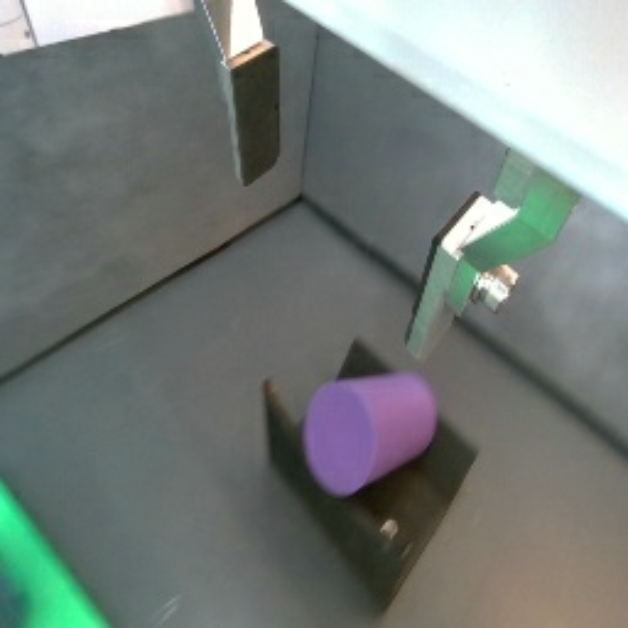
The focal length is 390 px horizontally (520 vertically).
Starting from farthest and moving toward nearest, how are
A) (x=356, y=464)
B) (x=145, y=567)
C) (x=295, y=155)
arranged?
(x=295, y=155) > (x=145, y=567) > (x=356, y=464)

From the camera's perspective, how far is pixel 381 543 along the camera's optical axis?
0.216 m

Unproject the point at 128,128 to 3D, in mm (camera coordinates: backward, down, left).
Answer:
(-414, -153, 193)

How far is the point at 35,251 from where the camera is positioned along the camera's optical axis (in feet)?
1.197

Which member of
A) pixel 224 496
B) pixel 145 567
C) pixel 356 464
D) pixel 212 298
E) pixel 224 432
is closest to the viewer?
pixel 356 464

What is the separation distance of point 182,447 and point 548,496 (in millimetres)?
295

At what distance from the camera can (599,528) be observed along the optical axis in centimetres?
28.7

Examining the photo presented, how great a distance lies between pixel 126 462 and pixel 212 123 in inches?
12.05

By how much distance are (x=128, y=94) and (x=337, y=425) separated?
14.37 inches

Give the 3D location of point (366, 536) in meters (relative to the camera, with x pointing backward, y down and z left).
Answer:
(-0.227, 0.098, -0.036)

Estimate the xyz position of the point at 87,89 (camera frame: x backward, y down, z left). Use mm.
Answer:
(-395, -177, 228)

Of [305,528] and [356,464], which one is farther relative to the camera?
[305,528]

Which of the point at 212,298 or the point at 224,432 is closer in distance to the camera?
the point at 224,432

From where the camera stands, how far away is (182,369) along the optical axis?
0.365 meters

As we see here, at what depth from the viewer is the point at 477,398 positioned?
352 millimetres

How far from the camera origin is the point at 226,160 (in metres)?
0.470

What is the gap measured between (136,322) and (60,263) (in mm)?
82

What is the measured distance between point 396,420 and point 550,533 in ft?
0.503

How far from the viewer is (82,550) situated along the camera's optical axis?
27.1cm

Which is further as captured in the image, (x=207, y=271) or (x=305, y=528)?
(x=207, y=271)

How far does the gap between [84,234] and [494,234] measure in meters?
0.401

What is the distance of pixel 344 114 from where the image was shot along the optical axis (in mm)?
507

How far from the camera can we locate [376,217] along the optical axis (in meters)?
0.463
